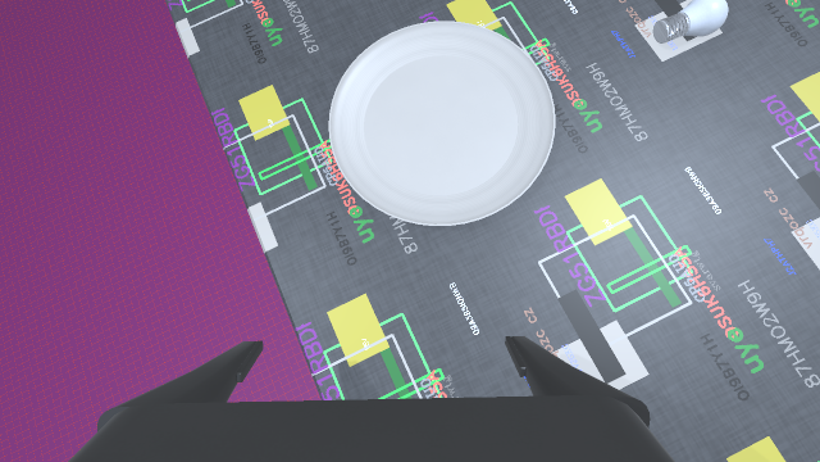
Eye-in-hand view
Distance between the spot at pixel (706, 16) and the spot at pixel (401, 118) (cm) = 18.8
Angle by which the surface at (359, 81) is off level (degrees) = 18
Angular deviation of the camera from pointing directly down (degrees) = 15
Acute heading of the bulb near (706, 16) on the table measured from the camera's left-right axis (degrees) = 21
